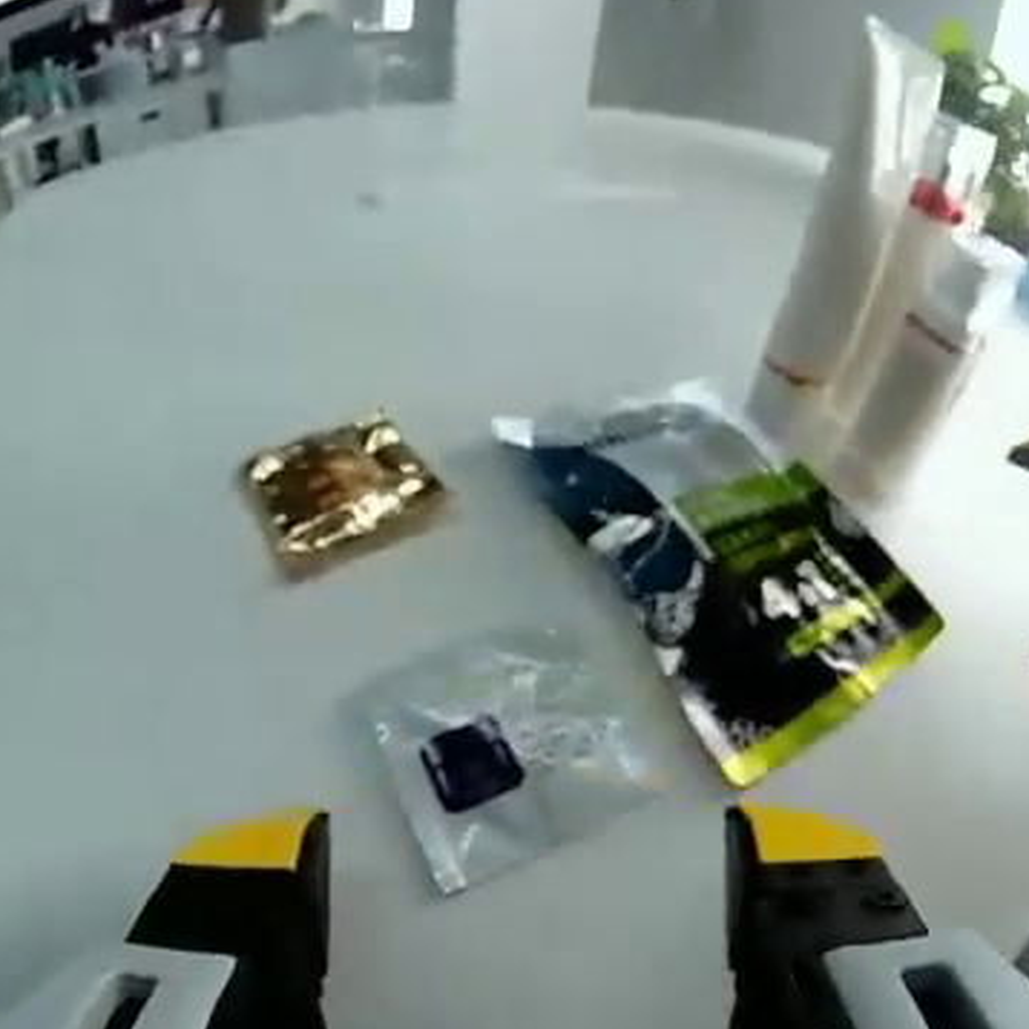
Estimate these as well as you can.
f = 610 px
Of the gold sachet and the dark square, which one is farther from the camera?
gold sachet

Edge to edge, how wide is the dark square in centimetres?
2.3

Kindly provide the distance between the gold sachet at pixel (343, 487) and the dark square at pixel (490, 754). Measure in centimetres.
11.0

